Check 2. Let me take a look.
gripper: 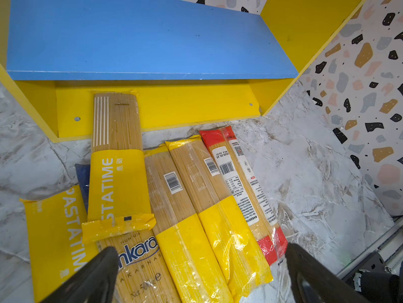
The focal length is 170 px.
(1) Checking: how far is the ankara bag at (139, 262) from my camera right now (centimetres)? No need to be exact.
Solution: I'd say 24 centimeters.
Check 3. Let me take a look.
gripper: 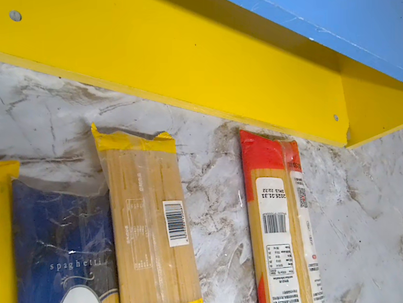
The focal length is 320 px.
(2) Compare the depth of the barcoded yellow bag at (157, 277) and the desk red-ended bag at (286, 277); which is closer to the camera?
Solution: It's the barcoded yellow bag.
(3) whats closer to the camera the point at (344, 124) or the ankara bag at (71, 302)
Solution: Looks like the ankara bag at (71, 302).
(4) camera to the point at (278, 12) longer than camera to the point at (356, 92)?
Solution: no
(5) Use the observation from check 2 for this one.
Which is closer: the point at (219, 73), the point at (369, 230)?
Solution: Pretty sure it's the point at (219, 73).
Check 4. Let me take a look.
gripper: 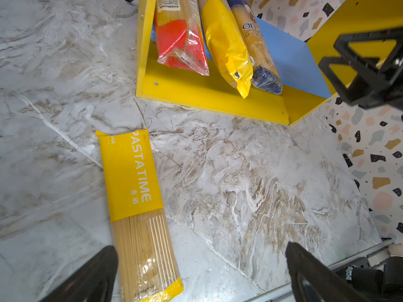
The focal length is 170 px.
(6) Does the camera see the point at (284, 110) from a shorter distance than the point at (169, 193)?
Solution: no
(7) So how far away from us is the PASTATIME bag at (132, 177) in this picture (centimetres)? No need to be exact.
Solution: It's roughly 29 centimeters from the lens.
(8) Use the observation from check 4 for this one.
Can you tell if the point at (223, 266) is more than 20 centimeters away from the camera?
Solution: yes
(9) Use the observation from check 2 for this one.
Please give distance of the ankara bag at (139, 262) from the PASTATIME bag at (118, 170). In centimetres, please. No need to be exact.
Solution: 13 centimeters or so.
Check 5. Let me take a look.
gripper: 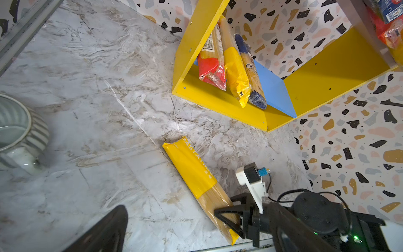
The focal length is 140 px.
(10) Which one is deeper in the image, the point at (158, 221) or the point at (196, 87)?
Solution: The point at (196, 87) is further away.
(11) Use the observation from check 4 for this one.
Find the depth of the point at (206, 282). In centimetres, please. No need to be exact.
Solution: It's about 29 centimeters away.
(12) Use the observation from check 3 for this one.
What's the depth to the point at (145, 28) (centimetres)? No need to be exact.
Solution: That's 36 centimeters.
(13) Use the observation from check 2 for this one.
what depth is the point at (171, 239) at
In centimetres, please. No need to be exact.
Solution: Roughly 27 centimeters.
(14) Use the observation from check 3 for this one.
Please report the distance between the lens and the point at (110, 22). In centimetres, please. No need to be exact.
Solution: Depth: 33 centimeters.
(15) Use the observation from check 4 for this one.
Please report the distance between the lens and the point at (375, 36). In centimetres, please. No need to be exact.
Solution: It's roughly 20 centimeters from the lens.
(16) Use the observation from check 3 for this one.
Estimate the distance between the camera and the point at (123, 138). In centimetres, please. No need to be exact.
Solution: It's about 28 centimeters away.
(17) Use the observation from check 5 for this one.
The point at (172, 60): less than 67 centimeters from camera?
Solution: yes
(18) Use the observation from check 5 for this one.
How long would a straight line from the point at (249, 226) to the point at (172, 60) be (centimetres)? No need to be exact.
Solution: approx 54 centimeters
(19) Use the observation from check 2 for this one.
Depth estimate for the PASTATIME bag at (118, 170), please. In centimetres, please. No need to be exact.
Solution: Approximately 27 centimeters.
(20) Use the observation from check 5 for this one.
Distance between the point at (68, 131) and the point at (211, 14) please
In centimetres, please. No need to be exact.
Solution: It comes to 38 centimeters.
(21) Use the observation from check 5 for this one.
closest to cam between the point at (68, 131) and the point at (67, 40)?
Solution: The point at (68, 131) is closer.
